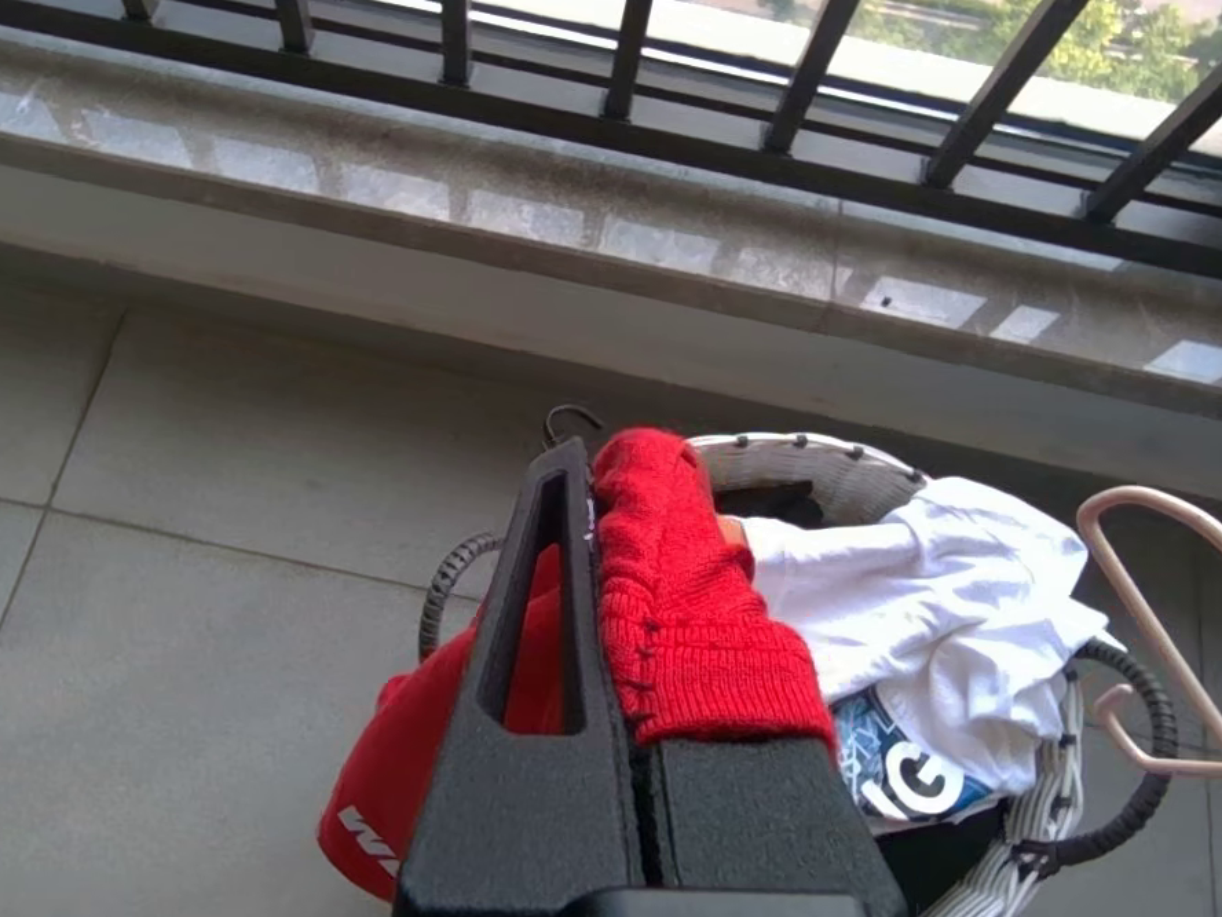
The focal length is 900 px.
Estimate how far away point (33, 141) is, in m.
0.739
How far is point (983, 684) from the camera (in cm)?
53.7
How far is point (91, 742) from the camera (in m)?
0.846
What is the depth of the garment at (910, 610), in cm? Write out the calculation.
Physical size ≈ 15.5 cm
Opposite edges: (867, 688), (982, 484)
Size in the image = √((982 - 867)² + (688 - 484)²) = 234 px
Depth = focal length · physical size / size in the image = 900 · 15.5 / 234 = 59.6 cm
